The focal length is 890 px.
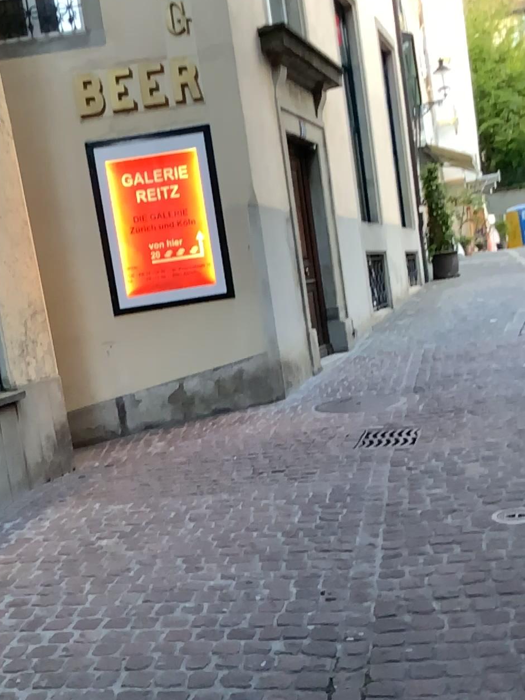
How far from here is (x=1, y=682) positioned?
2817 mm

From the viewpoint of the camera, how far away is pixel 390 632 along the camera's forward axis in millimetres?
2935

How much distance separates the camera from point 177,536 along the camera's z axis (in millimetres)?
4191

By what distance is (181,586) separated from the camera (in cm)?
353

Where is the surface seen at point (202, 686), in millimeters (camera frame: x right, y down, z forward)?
(-182, 1027, 2677)

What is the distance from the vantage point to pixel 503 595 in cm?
309

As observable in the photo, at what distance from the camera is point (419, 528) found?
394cm

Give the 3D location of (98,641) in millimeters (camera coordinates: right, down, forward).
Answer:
(-576, 1022, 3076)

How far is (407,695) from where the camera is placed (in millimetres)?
2520

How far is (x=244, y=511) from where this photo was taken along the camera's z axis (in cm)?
450

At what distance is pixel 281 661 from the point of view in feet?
9.19
